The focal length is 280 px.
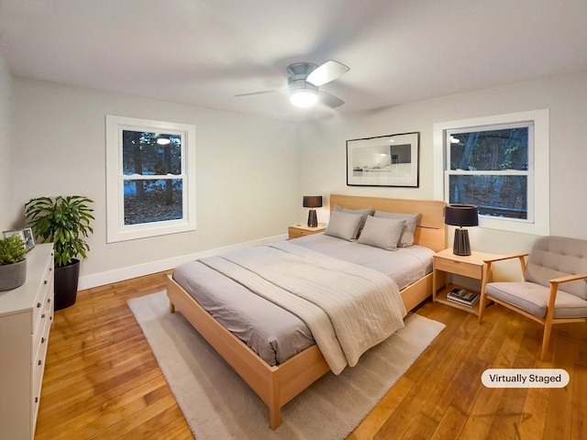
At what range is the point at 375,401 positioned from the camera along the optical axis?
1840 mm

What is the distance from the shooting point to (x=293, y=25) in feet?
6.43

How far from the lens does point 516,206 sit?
324 cm

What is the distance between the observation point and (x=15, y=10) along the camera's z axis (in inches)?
71.9

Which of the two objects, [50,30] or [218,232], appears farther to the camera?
[218,232]

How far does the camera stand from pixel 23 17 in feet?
6.27

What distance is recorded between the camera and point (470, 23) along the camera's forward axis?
1.93 m

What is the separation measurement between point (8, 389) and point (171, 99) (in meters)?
3.56

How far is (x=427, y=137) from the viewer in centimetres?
379

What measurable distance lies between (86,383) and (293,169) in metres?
4.58

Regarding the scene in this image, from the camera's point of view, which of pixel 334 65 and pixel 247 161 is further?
pixel 247 161

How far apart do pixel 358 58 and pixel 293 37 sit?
2.24 feet

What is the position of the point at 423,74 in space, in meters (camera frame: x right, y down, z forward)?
(1.32, -1.48, 2.86)

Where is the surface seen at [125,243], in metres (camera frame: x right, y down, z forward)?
(-2.32, 0.32, 3.88)

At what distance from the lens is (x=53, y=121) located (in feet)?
10.6

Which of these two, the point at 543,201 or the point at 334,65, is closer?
the point at 334,65

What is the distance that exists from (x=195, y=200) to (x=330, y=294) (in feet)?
10.1

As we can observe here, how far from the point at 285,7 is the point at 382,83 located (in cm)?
174

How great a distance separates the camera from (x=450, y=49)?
231 centimetres

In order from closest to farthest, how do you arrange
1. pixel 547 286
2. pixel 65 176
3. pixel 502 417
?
pixel 502 417, pixel 547 286, pixel 65 176

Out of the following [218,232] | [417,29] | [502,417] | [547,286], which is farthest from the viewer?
[218,232]

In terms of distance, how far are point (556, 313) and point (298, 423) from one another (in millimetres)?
2145

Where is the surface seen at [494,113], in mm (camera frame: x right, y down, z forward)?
(2297, -1219, 3215)
